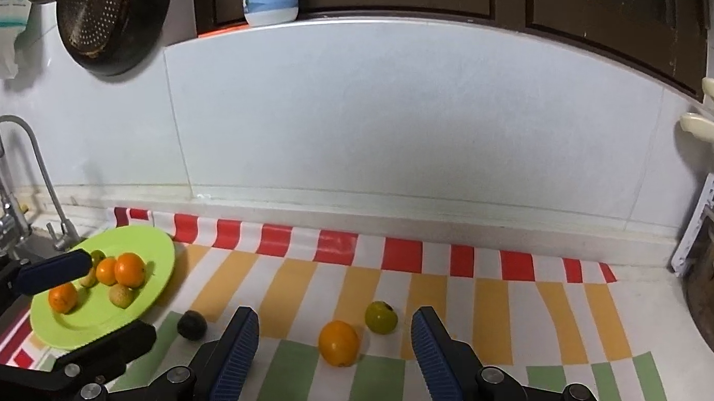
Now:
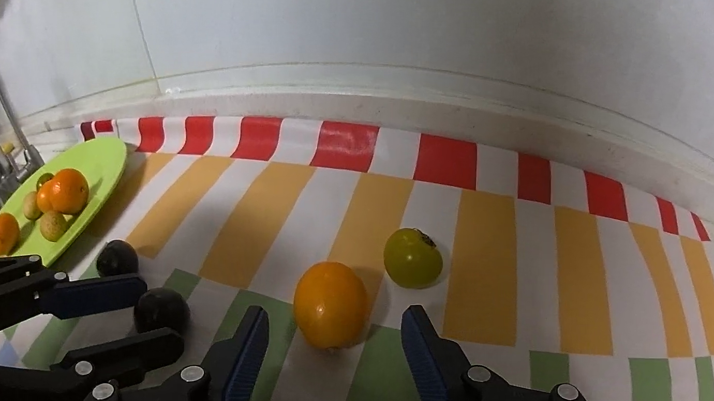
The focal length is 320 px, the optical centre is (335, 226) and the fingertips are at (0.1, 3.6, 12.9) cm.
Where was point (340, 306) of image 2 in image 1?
[344, 343]
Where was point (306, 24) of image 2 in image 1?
[309, 163]
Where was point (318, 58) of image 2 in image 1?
[317, 186]
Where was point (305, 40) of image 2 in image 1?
[308, 172]
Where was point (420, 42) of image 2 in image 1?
[384, 177]
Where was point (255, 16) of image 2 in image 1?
[274, 153]
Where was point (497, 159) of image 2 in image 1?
[436, 251]
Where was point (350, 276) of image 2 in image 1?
[348, 327]
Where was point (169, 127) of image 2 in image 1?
[203, 225]
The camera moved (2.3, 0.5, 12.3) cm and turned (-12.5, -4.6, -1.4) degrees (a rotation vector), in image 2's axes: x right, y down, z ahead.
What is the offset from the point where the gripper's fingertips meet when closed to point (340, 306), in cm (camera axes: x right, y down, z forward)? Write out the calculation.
Match in image 1: (344, 343)
Lens distortion: too large to triangulate
Estimated depth ~ 12.1 cm
Right of the camera = (x - centre x) * depth / focal length = (340 - 335) * 12.1 / 320 = 0.2 cm
Down from the camera = (y - centre y) * depth / focal length = (306 - 226) * 12.1 / 320 = 3.0 cm
From the fingertips = (right, down, depth) - fingertips = (0.2, 3.0, 12.1) - (0.1, 3.6, 12.9) = (0.1, -0.6, -0.8) cm
Between the fingers? yes
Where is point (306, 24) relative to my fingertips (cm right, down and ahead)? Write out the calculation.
Match in image 1: (309, 163)
Lens distortion: too large to triangulate
Estimated depth ~ 20.0 cm
Right of the camera ~ -2.1 cm
Down from the camera ~ -14.9 cm
From the fingertips = (right, down, depth) - fingertips = (-2.1, -14.9, 20.0) - (0.1, 3.6, 12.9) = (-2.2, -18.5, 7.1) cm
Between the fingers? no
